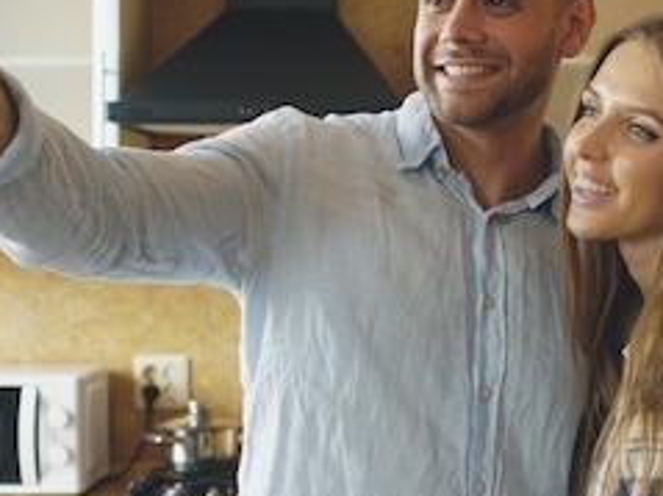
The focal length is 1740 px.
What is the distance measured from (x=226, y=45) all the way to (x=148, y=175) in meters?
2.09

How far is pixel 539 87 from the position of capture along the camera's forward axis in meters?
1.74

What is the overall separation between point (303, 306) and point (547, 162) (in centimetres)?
34

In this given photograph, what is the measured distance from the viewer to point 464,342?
163 cm

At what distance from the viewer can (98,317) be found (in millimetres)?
3889

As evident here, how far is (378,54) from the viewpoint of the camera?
149 inches

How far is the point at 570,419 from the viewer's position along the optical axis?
1.66m

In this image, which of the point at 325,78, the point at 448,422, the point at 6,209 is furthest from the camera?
the point at 325,78

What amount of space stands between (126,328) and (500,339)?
7.67 feet

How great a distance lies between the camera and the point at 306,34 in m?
3.59

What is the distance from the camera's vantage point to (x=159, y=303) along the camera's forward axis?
12.7 ft

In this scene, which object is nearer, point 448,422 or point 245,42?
point 448,422

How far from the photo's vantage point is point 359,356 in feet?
5.30

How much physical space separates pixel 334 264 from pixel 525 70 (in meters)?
0.28

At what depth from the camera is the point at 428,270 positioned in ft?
5.41

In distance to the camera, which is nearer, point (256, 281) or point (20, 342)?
point (256, 281)

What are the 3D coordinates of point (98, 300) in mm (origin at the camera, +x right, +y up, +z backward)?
(-510, -117, -3884)

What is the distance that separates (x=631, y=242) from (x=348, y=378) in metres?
0.30

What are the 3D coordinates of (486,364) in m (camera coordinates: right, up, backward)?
(0.15, -0.11, -1.63)

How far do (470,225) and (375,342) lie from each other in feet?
0.52

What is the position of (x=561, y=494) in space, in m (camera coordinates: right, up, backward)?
(0.22, -0.24, -1.64)

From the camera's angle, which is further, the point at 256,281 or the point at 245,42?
the point at 245,42

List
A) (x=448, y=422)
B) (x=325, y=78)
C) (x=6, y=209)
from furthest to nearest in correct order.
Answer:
(x=325, y=78), (x=448, y=422), (x=6, y=209)
